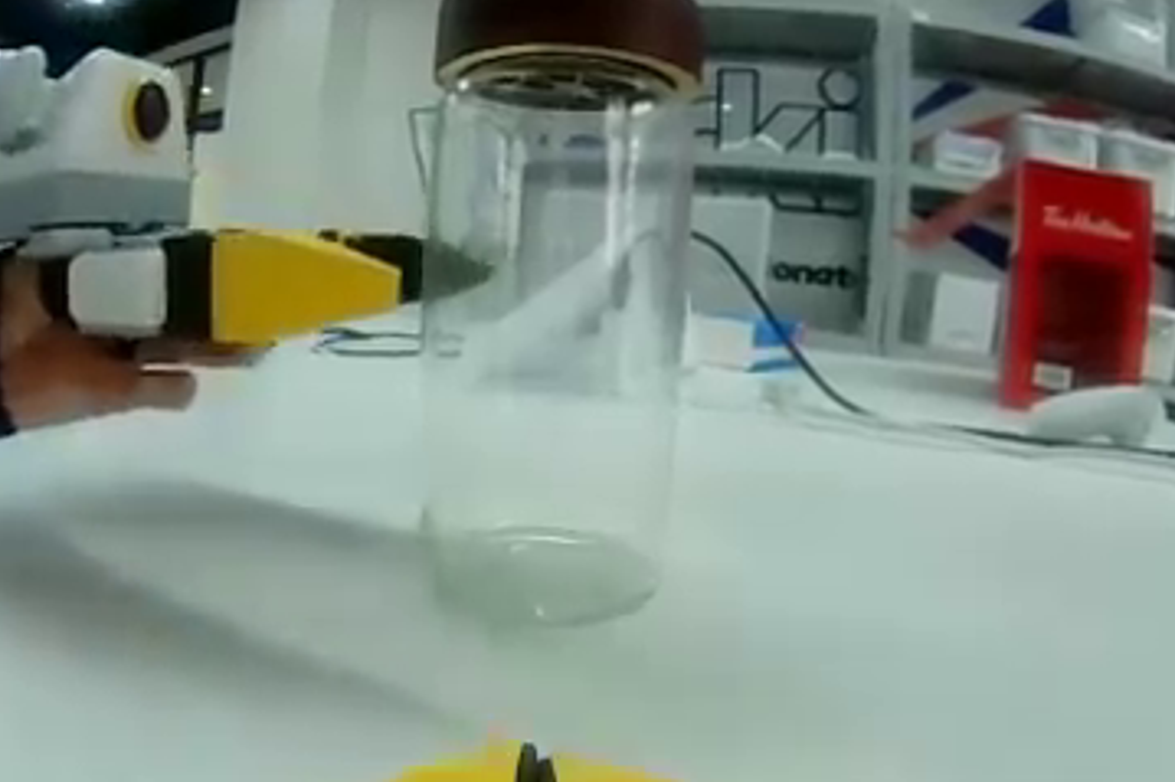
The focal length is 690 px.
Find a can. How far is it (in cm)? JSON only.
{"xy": [541, 335], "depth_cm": 17.3}
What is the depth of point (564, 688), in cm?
15.8
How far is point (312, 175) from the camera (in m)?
2.88
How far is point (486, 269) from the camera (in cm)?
17.5
